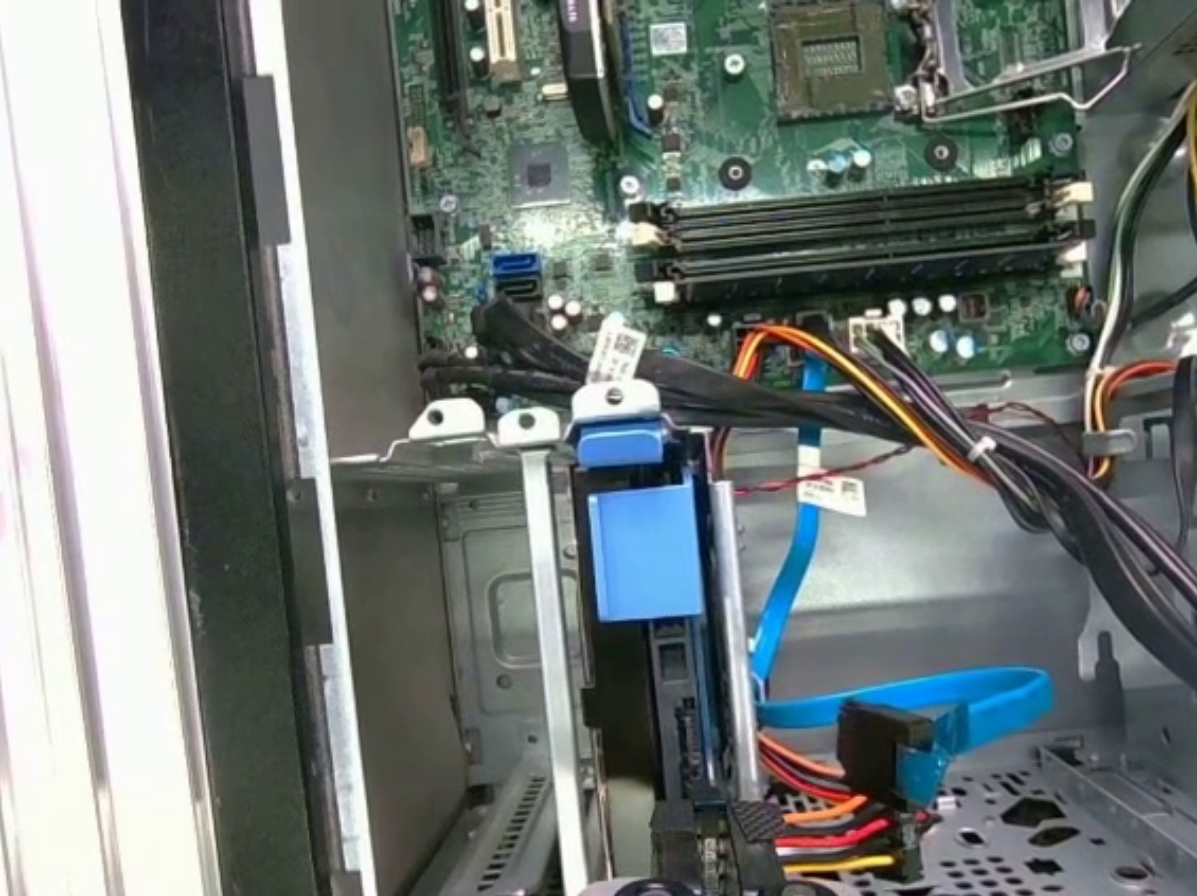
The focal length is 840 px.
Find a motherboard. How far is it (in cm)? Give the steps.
Location: (689, 168)
Endpoints: (407, 187), (1087, 187)
Apparent span = 1087 - 407 = 680 px
Actual span ≈ 24.1 cm
Depth = focal length · actual span / apparent span = 840 · 24.1 / 680 = 29.8 cm
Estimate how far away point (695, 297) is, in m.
0.294
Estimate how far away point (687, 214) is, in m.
0.301
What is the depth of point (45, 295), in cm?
33.2
